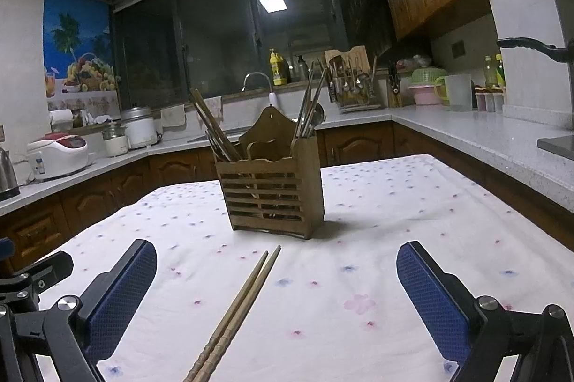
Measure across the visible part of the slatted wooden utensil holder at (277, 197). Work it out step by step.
Physical span: about 15.4 cm
Edge pixels: (226, 206), (321, 183)
Span in pixels = sqrt((321 - 226)^2 + (206 - 183)^2) = 98 px
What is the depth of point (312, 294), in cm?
26.5
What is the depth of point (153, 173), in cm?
168.6
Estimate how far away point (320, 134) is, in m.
1.459
